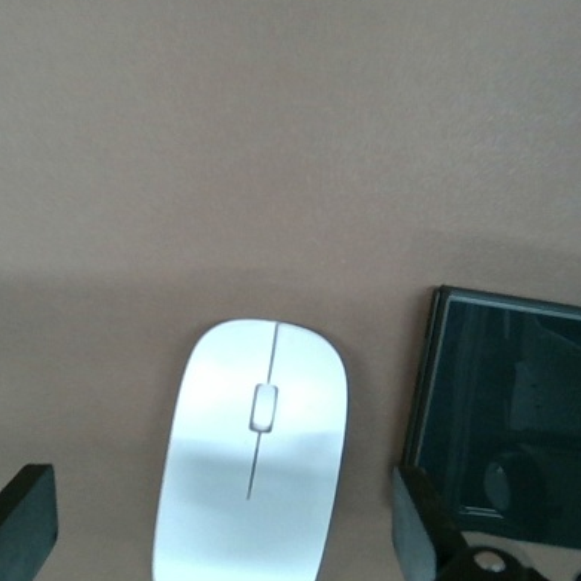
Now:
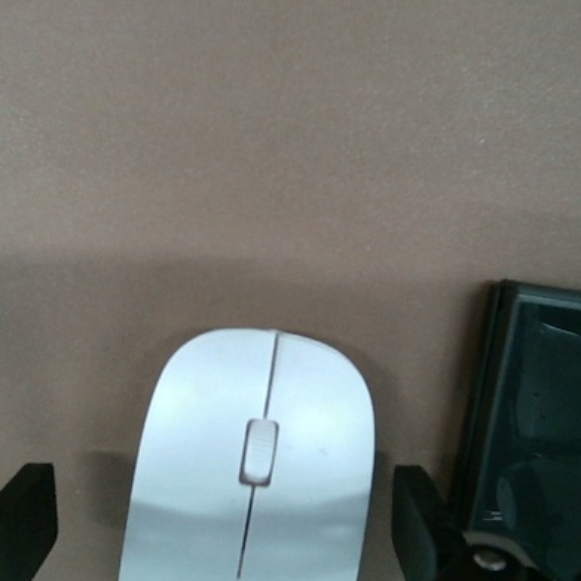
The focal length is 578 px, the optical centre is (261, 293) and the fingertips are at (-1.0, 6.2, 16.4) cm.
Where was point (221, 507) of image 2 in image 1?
[236, 448]
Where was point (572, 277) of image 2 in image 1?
[492, 283]
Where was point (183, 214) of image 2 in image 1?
[206, 235]
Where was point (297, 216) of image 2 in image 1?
[292, 237]
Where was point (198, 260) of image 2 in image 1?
[217, 269]
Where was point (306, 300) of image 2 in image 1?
[298, 300]
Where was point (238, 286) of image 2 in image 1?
[247, 288]
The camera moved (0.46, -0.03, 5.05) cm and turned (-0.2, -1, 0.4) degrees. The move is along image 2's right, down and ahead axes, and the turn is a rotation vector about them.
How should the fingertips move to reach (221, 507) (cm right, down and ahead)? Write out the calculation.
Match in image 1: (236, 448)
Lens distortion: small
Corrected for the turn = (236, 448) rotated by (0.2, 1, -0.4) degrees = (247, 446)
Shift in y = 446 - 507 = -61 px
Pixels from centre = 446 - 293 = 153 px
Depth = (focal length * move down - pixels from centre * move ahead) / shift = (578 * (-0.03) - 153 * 5.05) / (-61) = (-17.34 - 772.65) / (-61) = -789.99 / (-61) = 13.0 cm
Right of the camera = (x - centre x) * depth / focal length = (221 - 261) * 13.0 / 578 = -0.9 cm
Down from the camera = (y - centre y) * depth / focal length = (507 - 293) * 13.0 / 578 = 4.8 cm
From the fingertips = (right, down, depth) - fingertips = (-0.9, 4.8, 13.0) - (-1.0, 6.2, 16.4) = (0.1, -1.4, -3.4) cm
Between the fingers? maybe
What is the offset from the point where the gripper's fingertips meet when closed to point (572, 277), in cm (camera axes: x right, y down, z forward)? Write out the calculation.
Match in image 1: (492, 283)
Lens distortion: small
Corrected for the turn = (492, 283) rotated by (0.2, 1, -0.4) degrees = (504, 279)
Shift in x = 504 - 572 = -68 px
Pixels from centre = 504 - 261 = 243 px
Depth = (focal length * move right - pixels from centre * move ahead) / shift = (578 * 0.46 - 243 * 5.05) / (-68) = (265.88 - 1227.15) / (-68) = -961.27 / (-68) = 14.1 cm
Right of the camera = (x - centre x) * depth / focal length = (572 - 261) * 14.1 / 578 = 7.6 cm
Down from the camera = (y - centre y) * depth / focal length = (277 - 293) * 14.1 / 578 = -0.4 cm
From the fingertips = (right, down, depth) - fingertips = (7.6, -0.4, 14.1) - (-1.0, 6.2, 16.4) = (8.6, -6.6, -2.3) cm
Between the fingers? no
